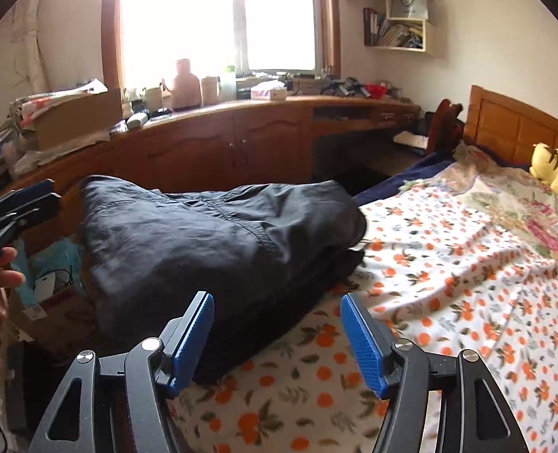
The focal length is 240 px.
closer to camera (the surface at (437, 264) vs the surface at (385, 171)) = surface at (437, 264)
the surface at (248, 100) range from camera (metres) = 0.904
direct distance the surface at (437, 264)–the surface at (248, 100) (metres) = 0.898
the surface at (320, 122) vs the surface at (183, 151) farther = surface at (320, 122)
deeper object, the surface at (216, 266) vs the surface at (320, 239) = surface at (320, 239)
